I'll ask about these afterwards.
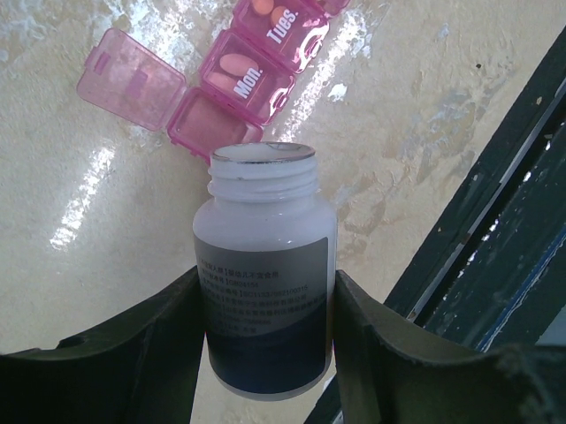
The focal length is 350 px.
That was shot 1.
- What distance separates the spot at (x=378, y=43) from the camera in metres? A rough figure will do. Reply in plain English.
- Estimated at 0.19 m.
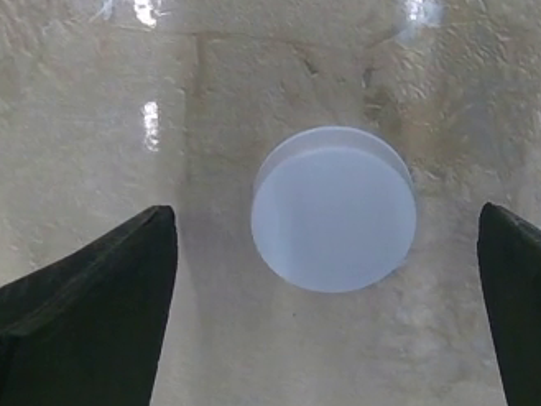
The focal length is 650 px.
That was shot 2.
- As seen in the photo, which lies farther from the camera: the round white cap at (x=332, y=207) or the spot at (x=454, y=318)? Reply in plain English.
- The spot at (x=454, y=318), I'd say.
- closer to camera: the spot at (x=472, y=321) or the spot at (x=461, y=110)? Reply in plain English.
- The spot at (x=461, y=110), I think.
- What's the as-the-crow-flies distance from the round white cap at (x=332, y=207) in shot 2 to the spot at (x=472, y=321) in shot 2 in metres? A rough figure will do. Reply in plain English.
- 0.06 m or so.
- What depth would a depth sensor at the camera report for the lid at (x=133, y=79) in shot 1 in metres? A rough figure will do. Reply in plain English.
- About 0.13 m from the camera.
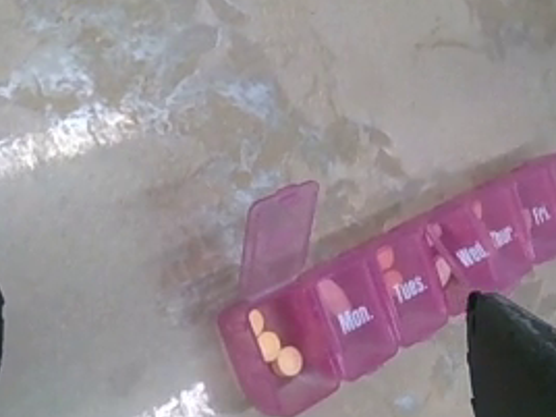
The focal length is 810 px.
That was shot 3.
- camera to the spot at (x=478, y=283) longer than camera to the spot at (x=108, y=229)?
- Yes
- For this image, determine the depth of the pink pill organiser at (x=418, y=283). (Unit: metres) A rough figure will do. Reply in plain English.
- I'd estimate 0.30 m.
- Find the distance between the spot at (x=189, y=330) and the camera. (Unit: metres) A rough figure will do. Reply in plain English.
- I'd estimate 0.27 m.
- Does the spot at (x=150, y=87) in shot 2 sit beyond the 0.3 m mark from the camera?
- No
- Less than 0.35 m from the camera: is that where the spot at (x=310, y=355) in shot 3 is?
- Yes
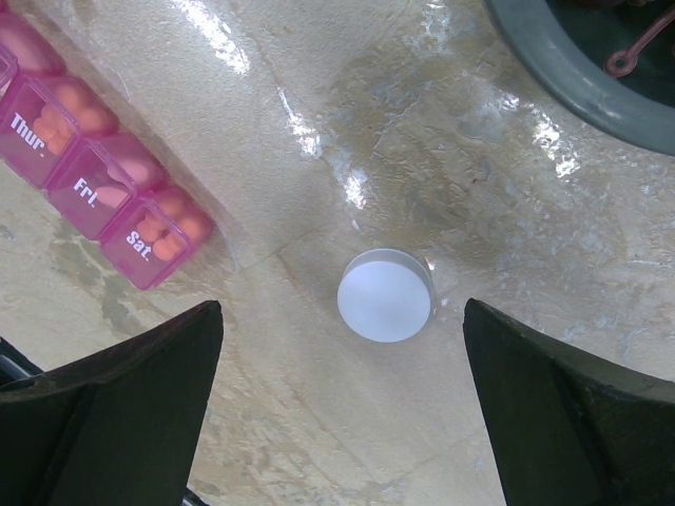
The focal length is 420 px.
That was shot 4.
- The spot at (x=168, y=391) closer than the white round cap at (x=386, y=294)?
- Yes
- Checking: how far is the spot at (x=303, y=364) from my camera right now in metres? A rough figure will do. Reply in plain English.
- 0.21 m, roughly.
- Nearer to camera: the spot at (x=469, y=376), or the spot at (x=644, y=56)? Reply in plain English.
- The spot at (x=644, y=56).
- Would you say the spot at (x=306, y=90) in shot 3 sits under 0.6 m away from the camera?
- Yes
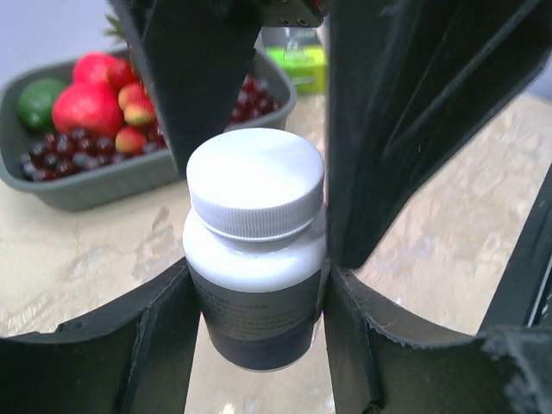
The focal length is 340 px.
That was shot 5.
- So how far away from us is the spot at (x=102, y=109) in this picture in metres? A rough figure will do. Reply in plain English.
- The depth is 0.41 m.
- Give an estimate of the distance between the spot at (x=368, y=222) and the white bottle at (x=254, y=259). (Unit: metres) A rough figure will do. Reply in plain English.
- Looks like 0.03 m.
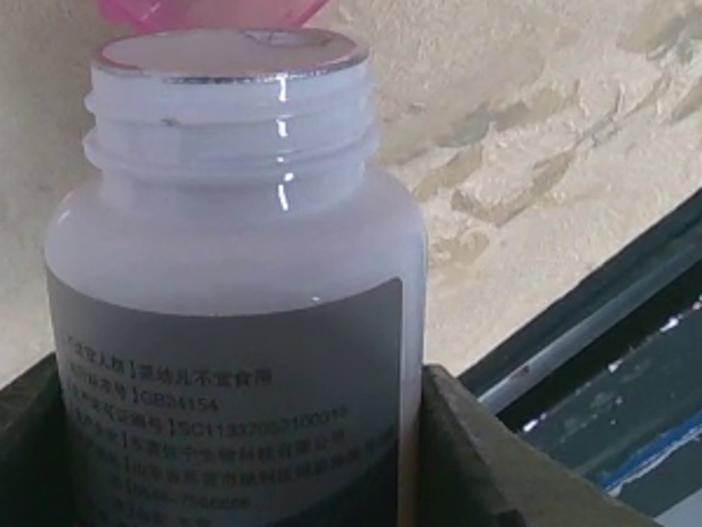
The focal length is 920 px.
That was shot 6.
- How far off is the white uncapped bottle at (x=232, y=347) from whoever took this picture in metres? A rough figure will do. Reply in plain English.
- The camera is 0.10 m from the white uncapped bottle at (x=232, y=347).
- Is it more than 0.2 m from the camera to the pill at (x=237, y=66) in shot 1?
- No
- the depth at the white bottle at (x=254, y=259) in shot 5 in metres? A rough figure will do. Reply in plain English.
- I'd say 0.09 m.
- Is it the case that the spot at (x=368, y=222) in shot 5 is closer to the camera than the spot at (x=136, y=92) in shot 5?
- Yes
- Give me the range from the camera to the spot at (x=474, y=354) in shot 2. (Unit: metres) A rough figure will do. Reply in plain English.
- That's 0.18 m.
